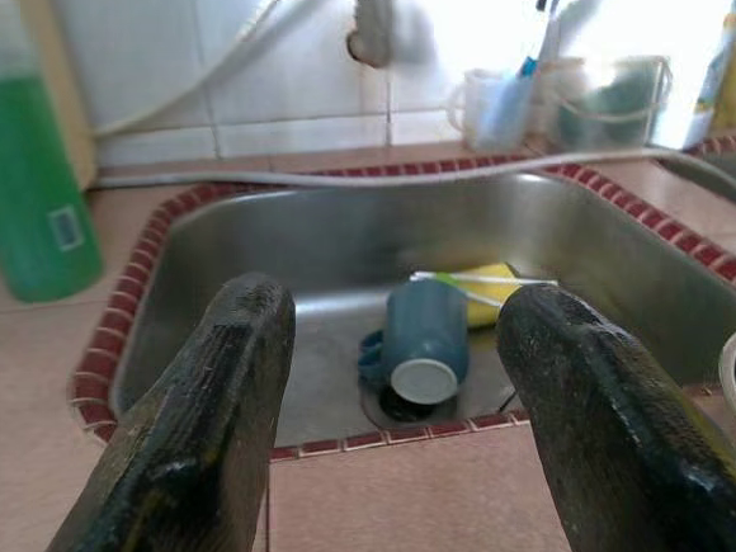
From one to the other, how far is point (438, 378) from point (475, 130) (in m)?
0.269

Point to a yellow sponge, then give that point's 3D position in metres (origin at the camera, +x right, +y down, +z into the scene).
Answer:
(491, 289), at (0.130, 0.014, 0.543)

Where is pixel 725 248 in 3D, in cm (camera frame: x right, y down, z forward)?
(25.5, -2.0, 36.5)

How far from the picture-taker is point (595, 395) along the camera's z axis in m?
0.070

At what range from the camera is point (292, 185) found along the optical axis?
1.645 ft

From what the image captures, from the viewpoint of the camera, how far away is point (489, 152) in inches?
21.46

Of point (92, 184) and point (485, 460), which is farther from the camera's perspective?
point (92, 184)

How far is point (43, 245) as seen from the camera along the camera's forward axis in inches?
12.10

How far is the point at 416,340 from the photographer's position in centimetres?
43.8

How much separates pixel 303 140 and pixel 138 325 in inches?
12.27

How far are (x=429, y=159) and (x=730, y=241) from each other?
0.280 meters

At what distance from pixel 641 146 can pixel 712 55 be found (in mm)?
102

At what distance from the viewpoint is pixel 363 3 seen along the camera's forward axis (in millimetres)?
439

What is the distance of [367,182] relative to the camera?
50.1 centimetres

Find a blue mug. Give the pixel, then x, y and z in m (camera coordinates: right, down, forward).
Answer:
(423,340), at (0.047, 0.055, 0.438)

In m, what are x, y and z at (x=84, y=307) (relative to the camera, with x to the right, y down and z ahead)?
(-0.178, 0.020, 0.318)

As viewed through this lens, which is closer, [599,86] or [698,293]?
[698,293]

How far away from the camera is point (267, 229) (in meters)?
0.508

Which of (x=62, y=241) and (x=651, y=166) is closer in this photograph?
(x=62, y=241)
